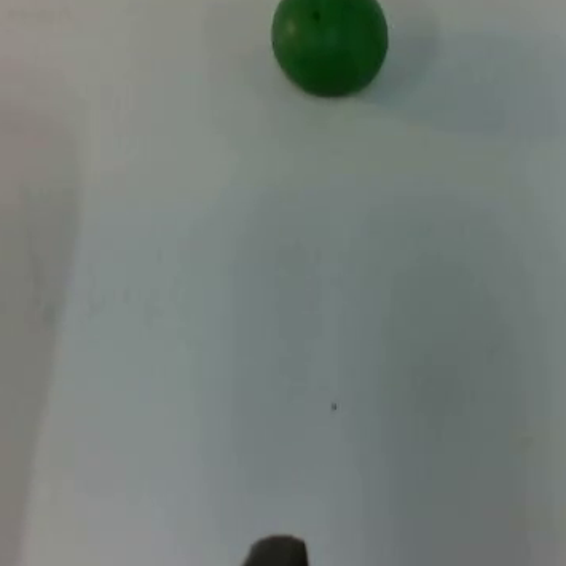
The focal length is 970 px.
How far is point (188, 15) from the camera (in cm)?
39.6
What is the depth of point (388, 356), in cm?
36.4
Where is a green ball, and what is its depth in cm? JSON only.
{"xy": [329, 34], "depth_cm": 35.6}
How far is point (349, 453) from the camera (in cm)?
35.5
